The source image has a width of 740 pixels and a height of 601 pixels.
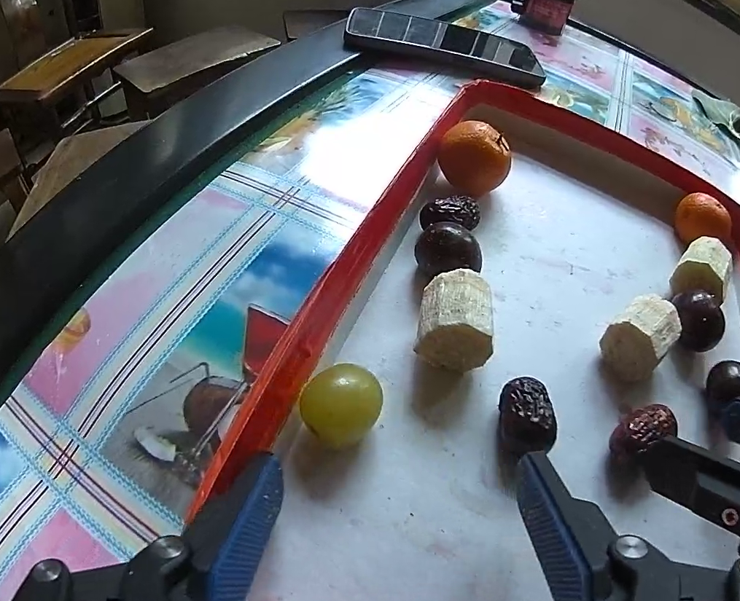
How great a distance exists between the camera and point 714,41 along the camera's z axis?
0.78 m

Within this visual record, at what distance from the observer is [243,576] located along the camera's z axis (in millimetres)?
80

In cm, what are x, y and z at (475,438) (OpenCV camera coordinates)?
(3.5, 4.6, 14.1)

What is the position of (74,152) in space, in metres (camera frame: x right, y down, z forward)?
(-0.542, -0.281, 0.663)

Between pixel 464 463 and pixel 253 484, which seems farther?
pixel 464 463

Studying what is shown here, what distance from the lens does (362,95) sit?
27.6 cm

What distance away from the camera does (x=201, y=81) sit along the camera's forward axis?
2.896ft

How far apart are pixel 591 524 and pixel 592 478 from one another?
0.07 meters

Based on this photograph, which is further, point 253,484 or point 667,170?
point 667,170

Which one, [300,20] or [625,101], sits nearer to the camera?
[625,101]

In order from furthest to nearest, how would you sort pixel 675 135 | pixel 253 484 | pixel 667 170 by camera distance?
pixel 675 135 > pixel 667 170 > pixel 253 484

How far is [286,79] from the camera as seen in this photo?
0.27 metres

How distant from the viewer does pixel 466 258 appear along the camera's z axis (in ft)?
0.55

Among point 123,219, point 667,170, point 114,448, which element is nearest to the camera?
point 114,448

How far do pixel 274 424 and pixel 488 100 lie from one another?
22.3cm

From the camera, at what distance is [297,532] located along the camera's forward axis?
119 mm

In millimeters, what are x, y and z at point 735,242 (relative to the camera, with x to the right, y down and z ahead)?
(234, -44, 219)

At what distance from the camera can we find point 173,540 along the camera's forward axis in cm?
7.4

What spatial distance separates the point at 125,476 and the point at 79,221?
12.6 cm

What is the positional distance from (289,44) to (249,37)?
0.86 metres

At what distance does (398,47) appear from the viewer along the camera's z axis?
0.30 meters

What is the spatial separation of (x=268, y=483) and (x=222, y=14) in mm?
1712

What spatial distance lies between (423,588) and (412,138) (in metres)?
0.23
